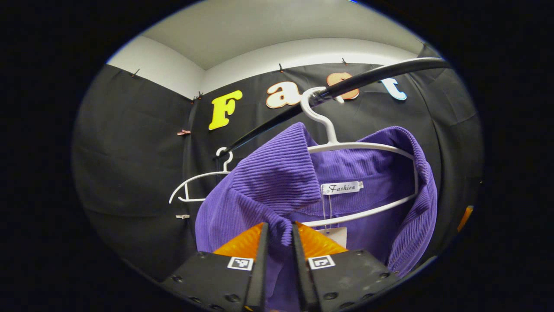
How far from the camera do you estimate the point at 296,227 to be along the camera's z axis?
11.2 cm

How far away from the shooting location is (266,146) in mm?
142

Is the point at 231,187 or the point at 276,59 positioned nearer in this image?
the point at 231,187

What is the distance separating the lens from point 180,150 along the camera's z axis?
0.890m

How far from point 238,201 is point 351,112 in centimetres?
75.8

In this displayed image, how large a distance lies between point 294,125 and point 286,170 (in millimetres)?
57

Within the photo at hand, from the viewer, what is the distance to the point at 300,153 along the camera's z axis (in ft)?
0.405

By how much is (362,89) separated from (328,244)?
93.9cm

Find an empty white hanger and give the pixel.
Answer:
(199,182)

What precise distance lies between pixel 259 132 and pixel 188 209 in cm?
98.8

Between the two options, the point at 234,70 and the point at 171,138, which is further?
the point at 234,70

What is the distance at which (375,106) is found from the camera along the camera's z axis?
60.3cm

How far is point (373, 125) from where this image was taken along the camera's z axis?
592 millimetres

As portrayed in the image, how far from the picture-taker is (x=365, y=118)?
2.008ft

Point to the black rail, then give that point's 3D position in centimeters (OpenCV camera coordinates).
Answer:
(368,78), at (10.5, -10.4, 10.9)

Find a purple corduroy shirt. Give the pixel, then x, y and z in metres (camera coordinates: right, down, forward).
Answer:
[277, 182], at (0.000, 0.025, 0.124)

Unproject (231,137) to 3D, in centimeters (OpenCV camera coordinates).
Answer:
(-29.5, -15.0, 84.3)

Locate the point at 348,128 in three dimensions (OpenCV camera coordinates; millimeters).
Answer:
(369, -175, 636)

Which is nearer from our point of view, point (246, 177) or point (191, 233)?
point (246, 177)

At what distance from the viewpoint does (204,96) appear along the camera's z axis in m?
1.015
